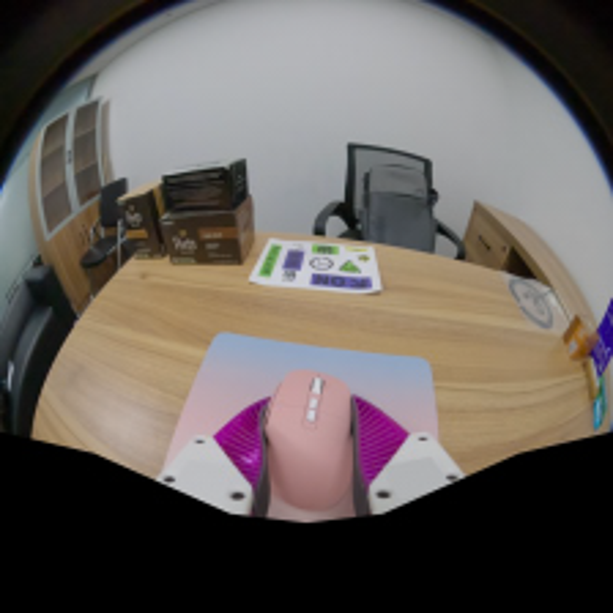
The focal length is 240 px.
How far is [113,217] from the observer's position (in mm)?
1347

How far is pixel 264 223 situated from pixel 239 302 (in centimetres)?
139.8

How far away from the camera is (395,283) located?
0.371 m

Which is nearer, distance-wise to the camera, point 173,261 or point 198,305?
point 198,305

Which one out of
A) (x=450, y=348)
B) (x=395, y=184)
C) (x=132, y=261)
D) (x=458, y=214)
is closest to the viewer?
(x=450, y=348)

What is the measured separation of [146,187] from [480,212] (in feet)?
4.407

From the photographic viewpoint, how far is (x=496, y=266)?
781 mm

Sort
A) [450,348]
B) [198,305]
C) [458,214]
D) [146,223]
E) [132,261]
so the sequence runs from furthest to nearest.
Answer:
[458,214] > [132,261] > [146,223] > [198,305] > [450,348]

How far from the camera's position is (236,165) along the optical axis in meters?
0.313

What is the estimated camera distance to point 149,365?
0.246 m

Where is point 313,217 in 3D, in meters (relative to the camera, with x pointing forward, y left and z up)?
(1.529, -0.043, 0.591)

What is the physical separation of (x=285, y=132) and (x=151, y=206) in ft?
3.913

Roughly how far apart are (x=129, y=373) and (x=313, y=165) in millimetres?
1455

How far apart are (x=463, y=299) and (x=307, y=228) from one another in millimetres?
1366

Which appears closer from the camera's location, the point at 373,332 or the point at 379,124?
the point at 373,332

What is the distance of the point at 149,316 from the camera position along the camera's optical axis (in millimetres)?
308

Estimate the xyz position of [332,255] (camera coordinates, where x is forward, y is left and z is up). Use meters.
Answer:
(0.419, -0.046, 0.089)

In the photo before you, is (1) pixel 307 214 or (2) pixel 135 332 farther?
(1) pixel 307 214

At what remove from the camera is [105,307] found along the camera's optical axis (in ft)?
1.042

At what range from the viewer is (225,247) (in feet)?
1.246

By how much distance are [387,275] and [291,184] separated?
126.7 centimetres

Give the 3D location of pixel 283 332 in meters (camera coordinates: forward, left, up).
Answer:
(0.294, 0.029, -0.033)

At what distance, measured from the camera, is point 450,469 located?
0.061 meters
